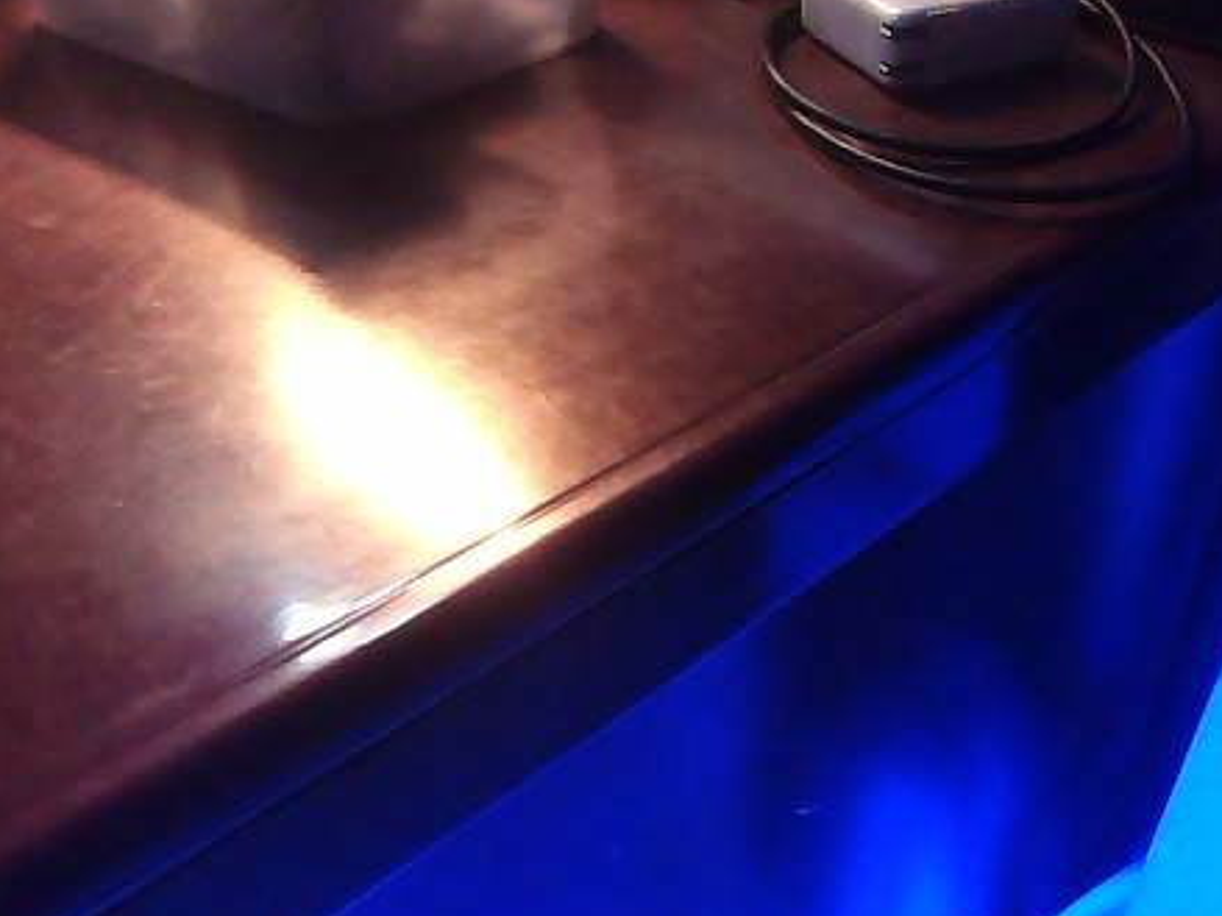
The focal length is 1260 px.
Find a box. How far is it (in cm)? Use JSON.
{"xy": [313, 29], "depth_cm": 42.4}
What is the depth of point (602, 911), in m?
0.501
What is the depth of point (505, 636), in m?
0.268
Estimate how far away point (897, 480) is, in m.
0.351
